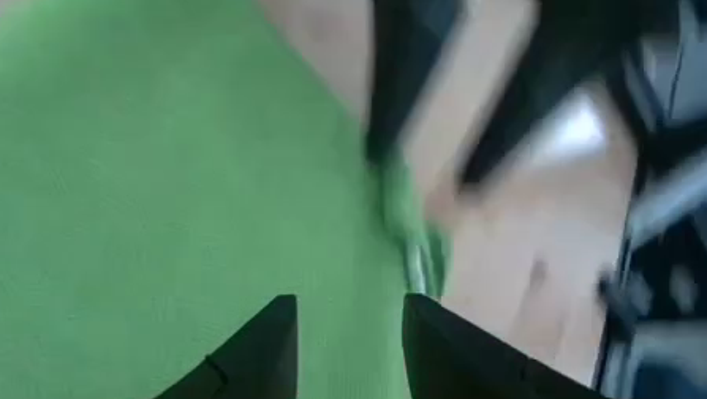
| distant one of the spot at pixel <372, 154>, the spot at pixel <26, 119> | The spot at pixel <372, 154>. |
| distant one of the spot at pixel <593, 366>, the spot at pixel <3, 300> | The spot at pixel <593, 366>. |
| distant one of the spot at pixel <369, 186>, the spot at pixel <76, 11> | The spot at pixel <369, 186>. |
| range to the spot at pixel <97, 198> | 15.0 cm. |
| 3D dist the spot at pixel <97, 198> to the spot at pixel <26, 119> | 3.0 cm. |
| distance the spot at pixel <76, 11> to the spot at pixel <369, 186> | 13.5 cm. |
